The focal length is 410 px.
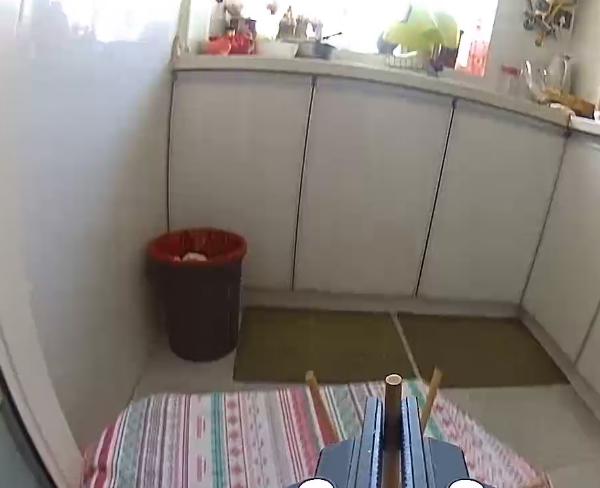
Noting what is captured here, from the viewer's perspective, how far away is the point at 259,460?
474 millimetres

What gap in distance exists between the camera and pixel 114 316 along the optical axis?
842 mm

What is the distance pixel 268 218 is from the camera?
1.222 metres

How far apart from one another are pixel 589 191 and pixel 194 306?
112.8cm

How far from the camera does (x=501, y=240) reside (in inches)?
48.50

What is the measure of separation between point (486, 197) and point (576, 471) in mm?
838

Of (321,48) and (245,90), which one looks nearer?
(245,90)

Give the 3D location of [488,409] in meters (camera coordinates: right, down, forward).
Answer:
(0.479, 0.422, 0.924)

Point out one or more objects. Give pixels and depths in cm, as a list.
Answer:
- red liner (196,242): 116.6 cm
- white cabinets (367,185): 118.0 cm
- striped cloth (233,462): 46.9 cm

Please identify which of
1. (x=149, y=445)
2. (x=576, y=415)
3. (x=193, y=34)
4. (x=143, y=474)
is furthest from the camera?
(x=193, y=34)

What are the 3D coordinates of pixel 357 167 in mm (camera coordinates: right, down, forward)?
(157, -218, 1162)

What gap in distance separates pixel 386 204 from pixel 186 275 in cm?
60.3

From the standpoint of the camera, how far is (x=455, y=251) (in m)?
1.250

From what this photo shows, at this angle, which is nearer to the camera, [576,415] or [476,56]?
[576,415]

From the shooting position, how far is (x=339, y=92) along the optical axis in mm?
1089

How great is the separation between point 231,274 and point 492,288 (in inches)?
34.43

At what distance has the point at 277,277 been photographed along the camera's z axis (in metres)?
1.294

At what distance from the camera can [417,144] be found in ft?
3.716
